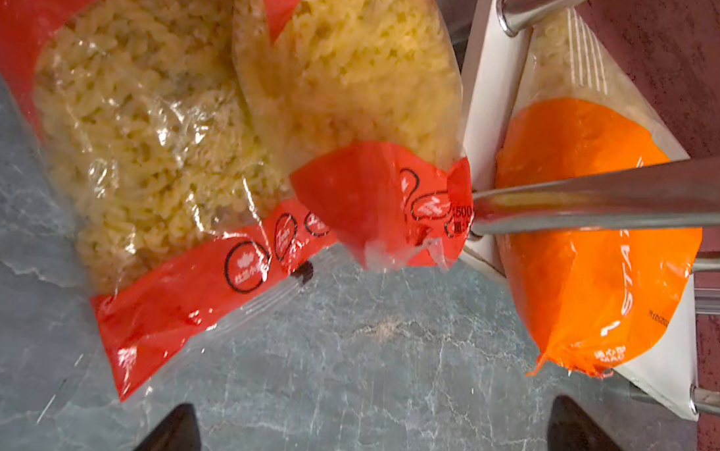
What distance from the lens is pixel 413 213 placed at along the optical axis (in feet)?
0.649

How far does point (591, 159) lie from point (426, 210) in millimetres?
118

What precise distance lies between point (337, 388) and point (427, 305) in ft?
0.308

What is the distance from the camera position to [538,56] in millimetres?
302

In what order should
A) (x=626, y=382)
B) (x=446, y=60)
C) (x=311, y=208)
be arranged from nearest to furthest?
1. (x=311, y=208)
2. (x=446, y=60)
3. (x=626, y=382)

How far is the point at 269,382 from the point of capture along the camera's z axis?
0.819ft

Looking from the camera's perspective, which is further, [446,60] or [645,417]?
[645,417]

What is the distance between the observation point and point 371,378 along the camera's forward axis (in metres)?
0.297

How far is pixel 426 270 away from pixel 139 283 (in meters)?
0.208

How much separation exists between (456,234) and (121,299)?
0.533ft

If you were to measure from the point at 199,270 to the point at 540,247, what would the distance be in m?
0.170

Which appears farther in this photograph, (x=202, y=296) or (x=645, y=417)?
(x=645, y=417)

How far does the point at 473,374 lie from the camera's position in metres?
0.367

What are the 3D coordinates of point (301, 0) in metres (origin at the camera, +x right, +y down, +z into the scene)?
(-0.023, -0.085, 0.171)

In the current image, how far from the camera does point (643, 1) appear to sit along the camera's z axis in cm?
42.4

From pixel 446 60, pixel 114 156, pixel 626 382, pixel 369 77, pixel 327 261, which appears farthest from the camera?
pixel 626 382

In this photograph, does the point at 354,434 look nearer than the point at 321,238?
No

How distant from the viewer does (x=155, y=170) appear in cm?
17.9

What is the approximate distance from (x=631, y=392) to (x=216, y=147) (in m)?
0.603

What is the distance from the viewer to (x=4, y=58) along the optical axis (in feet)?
0.513

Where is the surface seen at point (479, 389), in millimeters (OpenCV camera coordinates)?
(97, 120, 370)

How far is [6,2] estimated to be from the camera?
5.81 inches

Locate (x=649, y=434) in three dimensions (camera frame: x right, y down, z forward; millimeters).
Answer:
(385, 255, 608)
